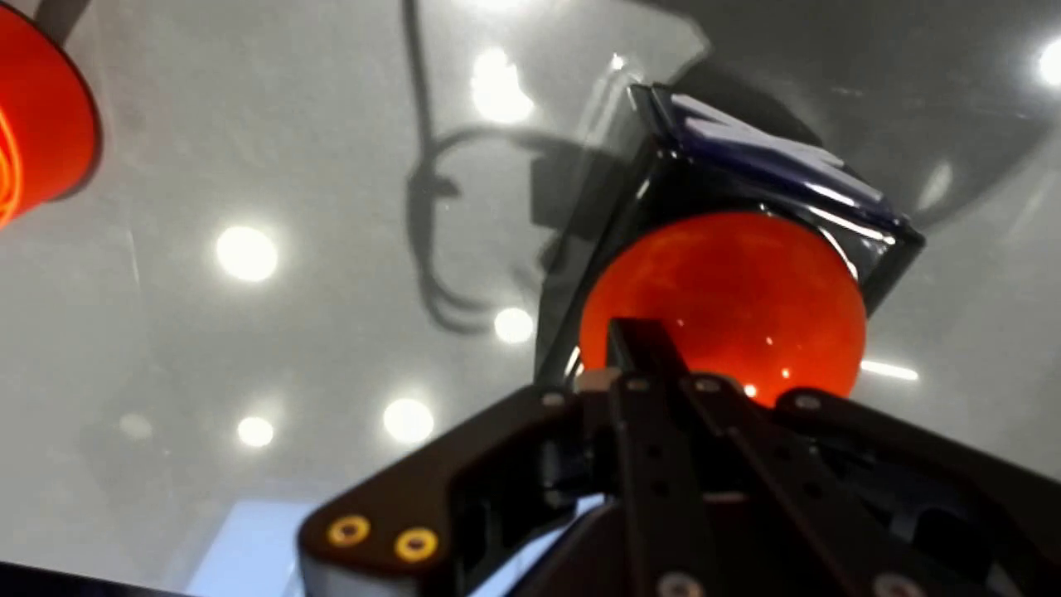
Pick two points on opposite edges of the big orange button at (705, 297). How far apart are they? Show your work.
Real size ≈ 7.7 cm
Edges: (600, 276), (865, 330)
Apparent size = √((865 − 600)² + (330 − 276)²) = 270 px
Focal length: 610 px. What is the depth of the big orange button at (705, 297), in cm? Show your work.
Depth = focal length × real size / apparent size = 610 × 7.7 / 270 = 17.4 cm
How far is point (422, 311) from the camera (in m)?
0.306
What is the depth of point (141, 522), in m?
0.411
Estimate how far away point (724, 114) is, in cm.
22.9
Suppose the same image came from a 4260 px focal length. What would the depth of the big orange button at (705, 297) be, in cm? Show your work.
Depth = focal length × real size / apparent size = 4260 × 7.7 / 270 = 121.5 cm
